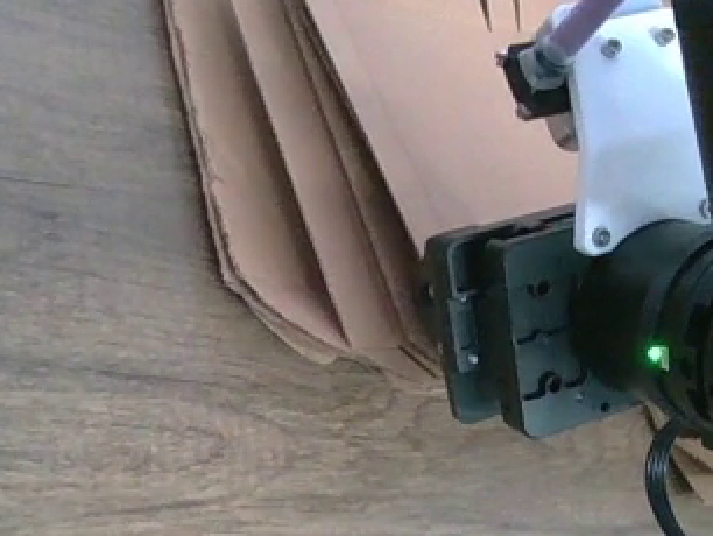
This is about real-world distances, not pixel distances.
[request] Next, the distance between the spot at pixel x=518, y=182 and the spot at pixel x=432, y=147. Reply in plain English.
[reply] About 6 cm, straight-line.
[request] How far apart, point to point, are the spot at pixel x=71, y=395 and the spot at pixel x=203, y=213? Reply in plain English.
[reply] Just about 11 cm.
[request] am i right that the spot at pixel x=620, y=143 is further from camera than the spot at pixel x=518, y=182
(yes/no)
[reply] no
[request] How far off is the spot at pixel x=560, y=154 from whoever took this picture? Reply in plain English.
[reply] 53 cm from the camera.
